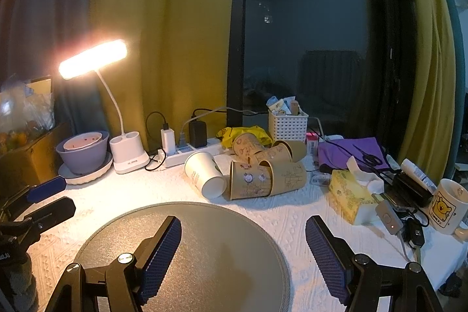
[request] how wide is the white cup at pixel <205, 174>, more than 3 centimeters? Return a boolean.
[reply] True
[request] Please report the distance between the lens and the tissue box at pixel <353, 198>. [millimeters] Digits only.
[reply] 300
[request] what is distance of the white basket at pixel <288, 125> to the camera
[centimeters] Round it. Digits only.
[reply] 51
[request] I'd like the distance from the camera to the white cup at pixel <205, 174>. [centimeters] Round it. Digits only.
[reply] 35
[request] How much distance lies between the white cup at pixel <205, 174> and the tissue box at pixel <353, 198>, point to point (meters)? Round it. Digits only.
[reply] 0.26
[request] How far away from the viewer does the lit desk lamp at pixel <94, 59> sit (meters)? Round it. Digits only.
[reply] 0.26
